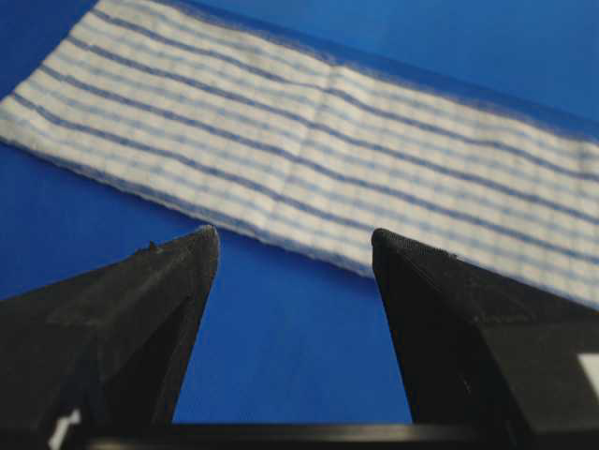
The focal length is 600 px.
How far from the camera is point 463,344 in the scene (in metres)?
0.10

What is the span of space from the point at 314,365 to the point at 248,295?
0.05 metres

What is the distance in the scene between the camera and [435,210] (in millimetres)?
331

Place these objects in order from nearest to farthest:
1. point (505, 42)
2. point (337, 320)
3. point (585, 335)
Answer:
point (585, 335), point (337, 320), point (505, 42)

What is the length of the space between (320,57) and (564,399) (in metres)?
0.33

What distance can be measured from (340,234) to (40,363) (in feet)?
0.78

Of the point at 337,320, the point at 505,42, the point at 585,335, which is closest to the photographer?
the point at 585,335

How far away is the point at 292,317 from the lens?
11.71 inches

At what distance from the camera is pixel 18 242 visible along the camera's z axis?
30.5 centimetres

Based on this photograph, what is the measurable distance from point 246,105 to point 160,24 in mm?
84

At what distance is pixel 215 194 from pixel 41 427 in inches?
9.60

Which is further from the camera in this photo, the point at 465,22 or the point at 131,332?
the point at 465,22

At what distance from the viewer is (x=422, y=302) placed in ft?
0.39

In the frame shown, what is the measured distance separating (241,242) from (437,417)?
206mm

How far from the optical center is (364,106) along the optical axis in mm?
363

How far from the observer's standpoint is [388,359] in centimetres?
29.1

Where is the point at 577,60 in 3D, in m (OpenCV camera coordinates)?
(0.195, -0.108, 0.399)

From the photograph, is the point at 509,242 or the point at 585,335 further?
the point at 509,242

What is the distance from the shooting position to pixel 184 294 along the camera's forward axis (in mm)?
135

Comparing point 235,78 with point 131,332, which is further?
point 235,78

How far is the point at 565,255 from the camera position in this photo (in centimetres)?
32.4

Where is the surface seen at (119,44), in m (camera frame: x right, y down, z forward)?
(-0.106, -0.110, 0.371)

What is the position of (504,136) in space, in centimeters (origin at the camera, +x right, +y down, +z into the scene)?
(13.0, -5.1, 35.9)
